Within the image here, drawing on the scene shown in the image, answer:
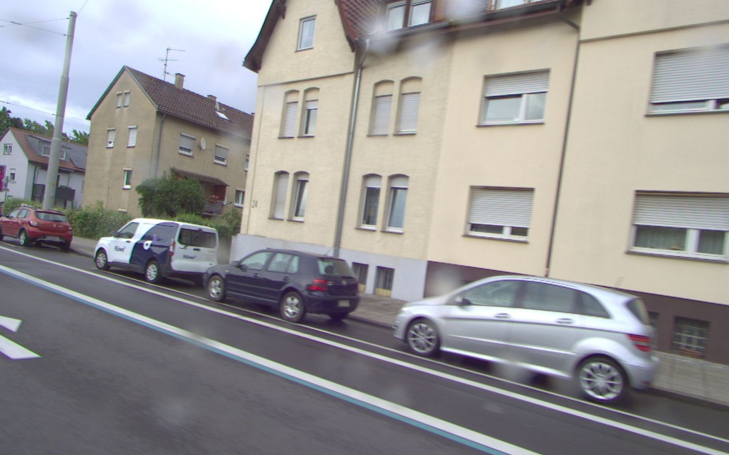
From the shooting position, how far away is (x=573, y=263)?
11.7 metres

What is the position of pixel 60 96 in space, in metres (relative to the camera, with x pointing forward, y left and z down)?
(24.22, 15.79, -6.54)

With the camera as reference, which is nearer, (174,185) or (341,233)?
(341,233)

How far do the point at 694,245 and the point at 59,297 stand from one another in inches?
528

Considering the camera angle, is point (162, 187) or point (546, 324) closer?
point (546, 324)

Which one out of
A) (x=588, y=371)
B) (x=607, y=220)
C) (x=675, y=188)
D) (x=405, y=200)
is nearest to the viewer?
(x=588, y=371)

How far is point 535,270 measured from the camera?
40.9 ft

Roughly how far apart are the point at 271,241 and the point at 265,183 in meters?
2.37

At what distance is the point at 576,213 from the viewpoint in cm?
1182

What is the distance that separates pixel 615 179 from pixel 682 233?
193cm

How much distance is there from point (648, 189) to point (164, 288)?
1229cm

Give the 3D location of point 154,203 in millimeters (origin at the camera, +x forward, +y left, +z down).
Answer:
(26218, 11945, -1316)

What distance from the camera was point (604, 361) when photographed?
625 cm

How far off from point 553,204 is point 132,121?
2848cm

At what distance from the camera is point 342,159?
16717mm

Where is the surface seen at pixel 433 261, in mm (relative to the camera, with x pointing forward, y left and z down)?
(14323, -2139, 1010)

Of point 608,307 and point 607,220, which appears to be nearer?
point 608,307

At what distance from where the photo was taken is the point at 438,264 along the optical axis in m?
14.2

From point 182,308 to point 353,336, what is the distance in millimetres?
3560

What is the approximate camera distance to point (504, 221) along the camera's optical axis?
524 inches

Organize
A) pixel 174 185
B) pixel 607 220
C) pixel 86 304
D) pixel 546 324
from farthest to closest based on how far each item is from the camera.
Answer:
pixel 174 185 > pixel 607 220 > pixel 86 304 > pixel 546 324

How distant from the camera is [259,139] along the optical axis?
19.6m

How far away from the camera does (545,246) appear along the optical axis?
40.7ft
